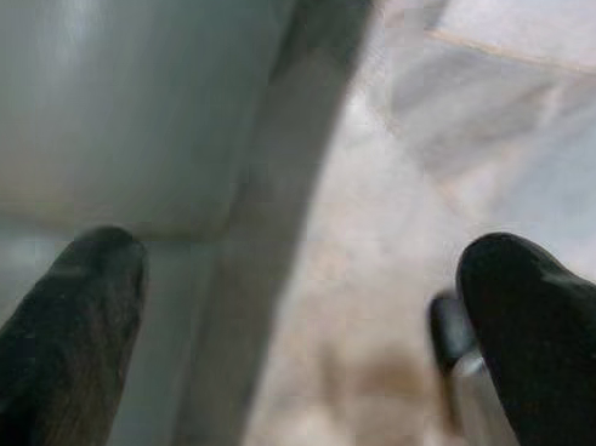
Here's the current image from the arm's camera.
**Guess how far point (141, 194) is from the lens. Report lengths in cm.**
Approx. 28.4 centimeters.

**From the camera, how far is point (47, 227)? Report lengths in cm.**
Approx. 26.5 centimeters.

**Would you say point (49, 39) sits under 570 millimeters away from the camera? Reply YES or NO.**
YES.

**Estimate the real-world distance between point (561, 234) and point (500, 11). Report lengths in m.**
Approx. 0.283 meters.

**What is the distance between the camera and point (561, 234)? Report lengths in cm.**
Approx. 62.4 centimeters.

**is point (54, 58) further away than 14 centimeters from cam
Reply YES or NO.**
YES.

